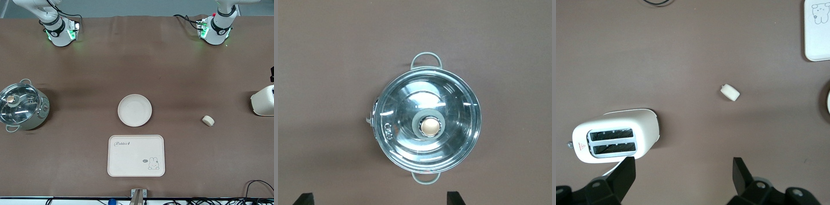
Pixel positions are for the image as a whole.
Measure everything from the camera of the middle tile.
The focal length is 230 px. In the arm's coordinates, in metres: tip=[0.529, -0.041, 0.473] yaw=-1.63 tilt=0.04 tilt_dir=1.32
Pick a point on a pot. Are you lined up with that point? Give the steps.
Pot: at (428, 124)
Going straight down, the gripper lands at: (395, 119)
Offset right in the picture ≈ 0.069 m
Offset up in the picture ≈ 0.005 m (measured in the arm's xy plane; from this camera angle, the point appears below the landing spot)
Picture right, in the arm's axes = (cos(yaw), sin(yaw)) = (cos(-1.63), sin(-1.63)) = (-0.059, -0.998)
Picture up, in the arm's axes = (-sin(yaw), cos(yaw)) = (0.998, -0.059)
Move = offset right × picture right + offset up × picture up = 0.069 × (-0.059, -0.998) + 0.005 × (0.998, -0.059) = (0.001, -0.069) m
New position = tip + move = (0.529, -0.041) + (0.001, -0.069) = (0.530, -0.110) m
Distance to move = √(0.001² + (-0.069)²) = 0.069 m
Lined up (within 0.02 m)? 0.069 ≥ 0.02, so no
